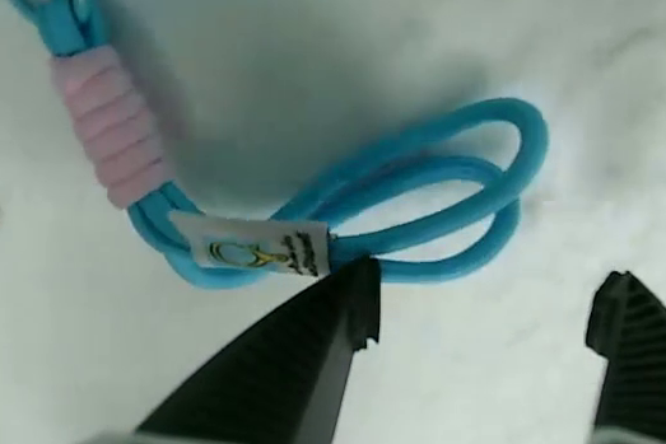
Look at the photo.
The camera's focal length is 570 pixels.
Q: need width of the pink wrap
(in mm) Roughly is fine.
A: 17 millimetres
Q: Report the longest visible dimension of the pink wrap.
(A) 8 millimetres (B) 32 millimetres (C) 16 millimetres
A: B
Q: Give me the depth of the pink wrap.
(A) 62 millimetres (B) 267 millimetres (C) 129 millimetres
A: C
